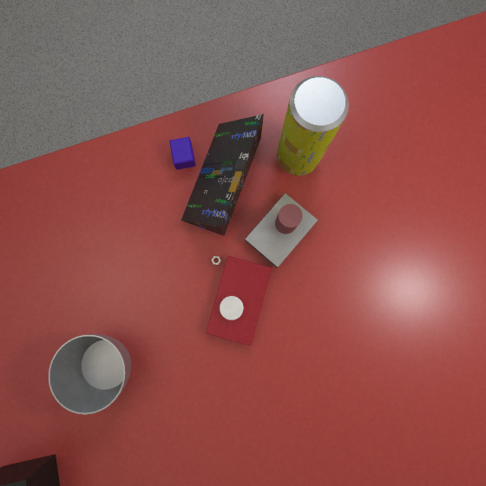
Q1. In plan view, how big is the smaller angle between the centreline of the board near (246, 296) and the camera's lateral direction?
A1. Roughly 75 deg

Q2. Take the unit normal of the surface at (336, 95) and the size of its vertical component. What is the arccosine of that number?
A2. Roughly 0 deg

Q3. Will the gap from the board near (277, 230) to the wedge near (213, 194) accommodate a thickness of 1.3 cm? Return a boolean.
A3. True

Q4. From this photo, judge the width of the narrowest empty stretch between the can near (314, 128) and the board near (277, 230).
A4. Roughly 2.7 cm

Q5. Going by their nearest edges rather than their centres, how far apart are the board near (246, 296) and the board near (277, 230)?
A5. Roughly 0.4 cm

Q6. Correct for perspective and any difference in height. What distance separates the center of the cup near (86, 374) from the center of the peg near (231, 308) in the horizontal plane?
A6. Roughly 15.8 cm

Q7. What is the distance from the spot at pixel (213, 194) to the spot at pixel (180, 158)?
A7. Roughly 6.5 cm

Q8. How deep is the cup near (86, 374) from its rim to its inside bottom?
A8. Roughly 5.2 cm

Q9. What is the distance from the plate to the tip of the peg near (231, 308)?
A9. Roughly 0.7 cm

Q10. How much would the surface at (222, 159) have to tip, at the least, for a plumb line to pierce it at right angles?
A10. Roughly 49 deg

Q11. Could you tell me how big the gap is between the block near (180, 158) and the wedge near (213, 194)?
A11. Roughly 0.7 cm

